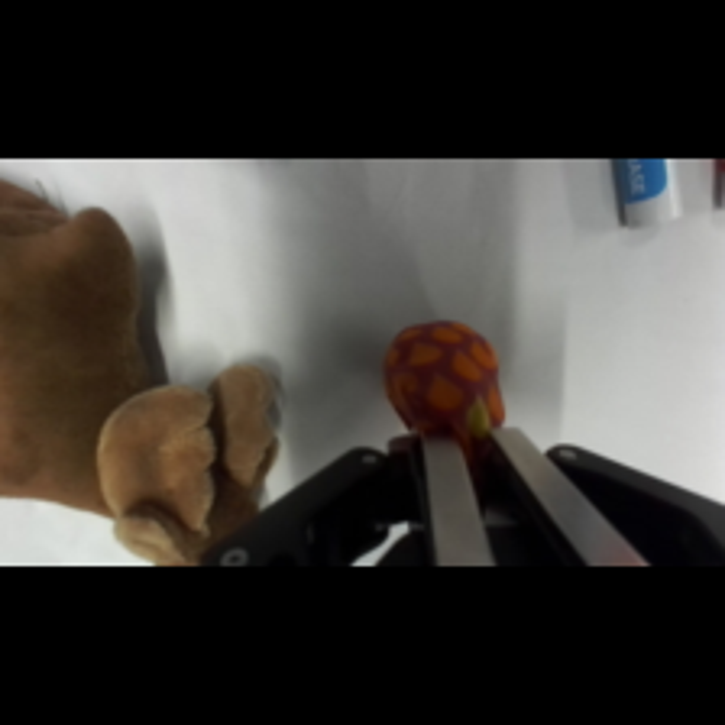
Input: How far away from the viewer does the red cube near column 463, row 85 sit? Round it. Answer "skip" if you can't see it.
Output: skip
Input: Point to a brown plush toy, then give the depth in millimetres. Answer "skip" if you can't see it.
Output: column 114, row 390, 149 millimetres
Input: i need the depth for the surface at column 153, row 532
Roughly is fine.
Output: 140 millimetres
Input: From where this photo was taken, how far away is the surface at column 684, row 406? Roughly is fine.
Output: 195 millimetres
